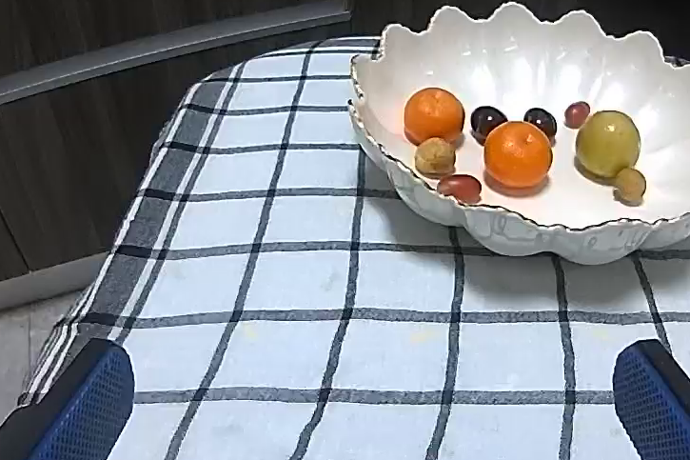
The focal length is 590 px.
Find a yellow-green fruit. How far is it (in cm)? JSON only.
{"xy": [609, 137], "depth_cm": 38.3}
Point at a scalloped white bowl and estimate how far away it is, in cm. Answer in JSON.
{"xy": [509, 60], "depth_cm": 49.2}
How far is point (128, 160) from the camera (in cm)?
82.2
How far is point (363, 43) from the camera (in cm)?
58.8
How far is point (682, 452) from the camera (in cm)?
7.7
